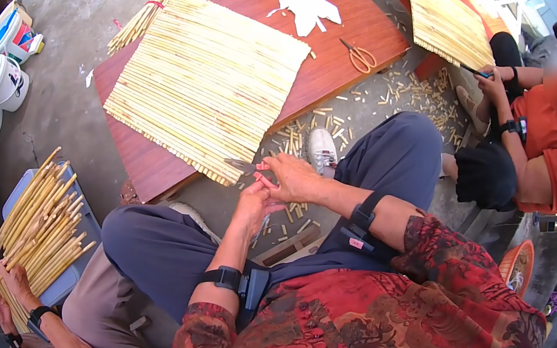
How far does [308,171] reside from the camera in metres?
0.44

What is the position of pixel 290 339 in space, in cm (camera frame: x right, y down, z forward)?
(1.9, 17.1, 20.5)

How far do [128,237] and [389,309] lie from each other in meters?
0.35

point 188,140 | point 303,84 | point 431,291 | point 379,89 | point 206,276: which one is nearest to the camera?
point 431,291

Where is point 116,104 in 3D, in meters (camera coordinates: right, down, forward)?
(-0.415, -0.179, 0.499)

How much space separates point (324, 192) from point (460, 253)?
243mm

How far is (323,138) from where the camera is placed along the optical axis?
0.72m

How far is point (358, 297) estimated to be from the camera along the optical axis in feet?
0.82

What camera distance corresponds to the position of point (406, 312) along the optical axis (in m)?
0.19

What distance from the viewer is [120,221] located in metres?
0.30

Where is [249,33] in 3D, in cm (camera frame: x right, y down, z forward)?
(-6.3, -35.0, 52.5)

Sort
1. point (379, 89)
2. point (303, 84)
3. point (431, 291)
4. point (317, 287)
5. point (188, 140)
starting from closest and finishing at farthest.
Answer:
point (431, 291) < point (317, 287) < point (188, 140) < point (303, 84) < point (379, 89)

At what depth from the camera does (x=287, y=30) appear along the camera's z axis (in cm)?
57.3

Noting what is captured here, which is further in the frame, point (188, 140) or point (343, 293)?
point (188, 140)

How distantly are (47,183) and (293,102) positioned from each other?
0.74 metres

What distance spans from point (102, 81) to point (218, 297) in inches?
24.88

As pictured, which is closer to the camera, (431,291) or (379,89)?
(431,291)

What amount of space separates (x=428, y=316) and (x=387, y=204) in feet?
0.61

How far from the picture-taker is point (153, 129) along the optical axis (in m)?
0.51

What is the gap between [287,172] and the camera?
0.44m

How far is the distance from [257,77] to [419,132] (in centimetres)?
37.3

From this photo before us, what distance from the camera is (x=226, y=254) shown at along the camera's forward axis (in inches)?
14.69

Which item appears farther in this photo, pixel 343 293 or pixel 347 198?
pixel 347 198
